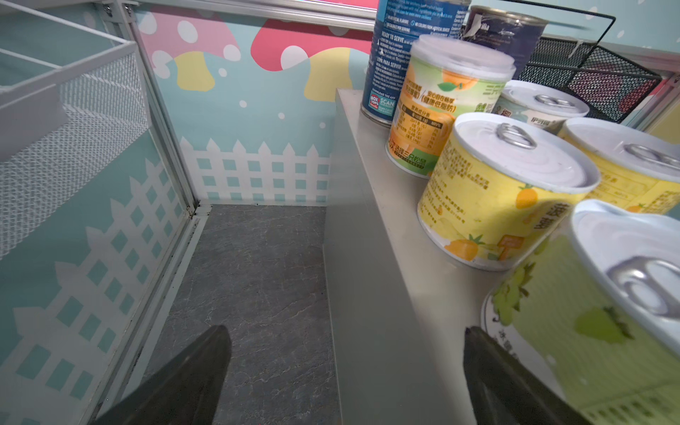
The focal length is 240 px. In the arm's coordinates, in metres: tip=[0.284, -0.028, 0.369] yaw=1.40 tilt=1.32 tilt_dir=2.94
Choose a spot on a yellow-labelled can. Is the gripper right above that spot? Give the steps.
Yellow-labelled can: pixel (511, 177)
Spot straight below the gripper: below the image
Offset right in the image ≈ 0.073 m
Offset up in the image ≈ 0.052 m
Image right, in the arm's axes = (cos(yaw), sin(yaw)) = (cos(1.40), sin(1.40)) = (0.170, 0.985)
Image up, in the arm's axes = (-sin(yaw), cos(yaw)) = (-0.985, 0.170)
Move = offset right × image right + offset up × image up = 0.073 × (0.170, 0.985) + 0.052 × (-0.985, 0.170) = (-0.039, 0.081) m
Target = tip + move = (0.284, -0.028) + (-0.039, 0.081) = (0.245, 0.053) m
Length of the move = √((-0.039)² + 0.081²) = 0.090 m
Lined up (within 0.02 m)? 0.090 ≥ 0.02, so no
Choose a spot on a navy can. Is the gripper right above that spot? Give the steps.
Navy can: pixel (407, 20)
Spot straight below the gripper: below the image
Offset right in the image ≈ 0.048 m
Offset up in the image ≈ 0.217 m
Image right, in the arm's axes = (cos(yaw), sin(yaw)) = (cos(1.40), sin(1.40)) = (0.170, 0.985)
Image up, in the arm's axes = (-sin(yaw), cos(yaw)) = (-0.985, 0.170)
Move = offset right × image right + offset up × image up = 0.048 × (0.170, 0.985) + 0.217 × (-0.985, 0.170) = (-0.206, 0.084) m
Target = tip + move = (0.284, -0.028) + (-0.206, 0.084) = (0.078, 0.056) m
Length of the move = √((-0.206)² + 0.084²) = 0.222 m
Lined up (within 0.02 m)? 0.222 ≥ 0.02, so no
